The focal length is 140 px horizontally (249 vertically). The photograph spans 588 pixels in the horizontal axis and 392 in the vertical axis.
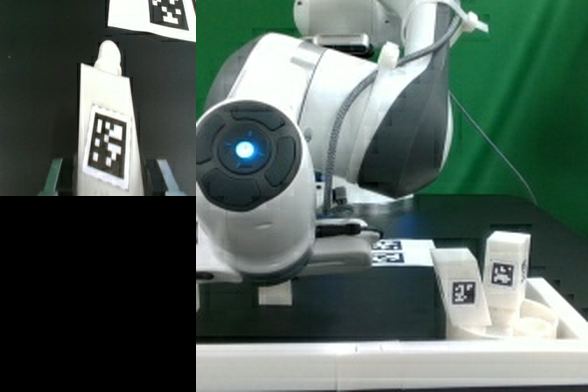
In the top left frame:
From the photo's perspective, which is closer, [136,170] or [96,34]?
[136,170]

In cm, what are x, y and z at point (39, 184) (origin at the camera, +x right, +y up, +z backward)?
(-4.5, -3.8, -10.6)

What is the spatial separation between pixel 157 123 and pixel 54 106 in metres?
0.096

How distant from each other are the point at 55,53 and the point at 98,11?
6.6 cm

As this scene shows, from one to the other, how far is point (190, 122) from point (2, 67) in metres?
0.189

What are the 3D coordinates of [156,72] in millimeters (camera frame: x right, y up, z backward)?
(62, 15, -148)

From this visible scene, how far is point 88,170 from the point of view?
6.5 cm

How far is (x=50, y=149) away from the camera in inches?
4.55

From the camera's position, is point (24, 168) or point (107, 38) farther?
point (107, 38)

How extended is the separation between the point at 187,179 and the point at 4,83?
0.565ft

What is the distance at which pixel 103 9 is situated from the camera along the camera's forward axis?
18.4cm

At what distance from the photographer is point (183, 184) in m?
0.109

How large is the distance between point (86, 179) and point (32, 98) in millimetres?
93

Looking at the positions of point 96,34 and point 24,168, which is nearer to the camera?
point 24,168

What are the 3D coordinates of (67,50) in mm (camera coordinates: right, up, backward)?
(-37, 29, -156)

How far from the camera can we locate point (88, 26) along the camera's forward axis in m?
0.172

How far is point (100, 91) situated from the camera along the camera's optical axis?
3.04 inches

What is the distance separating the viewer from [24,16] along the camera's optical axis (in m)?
0.174

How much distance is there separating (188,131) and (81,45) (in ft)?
0.387

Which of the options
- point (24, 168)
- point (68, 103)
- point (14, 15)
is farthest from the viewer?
point (14, 15)

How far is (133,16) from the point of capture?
18.1 cm

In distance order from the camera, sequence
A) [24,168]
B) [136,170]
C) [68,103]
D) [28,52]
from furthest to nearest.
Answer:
[28,52] → [68,103] → [24,168] → [136,170]

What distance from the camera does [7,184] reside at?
105mm
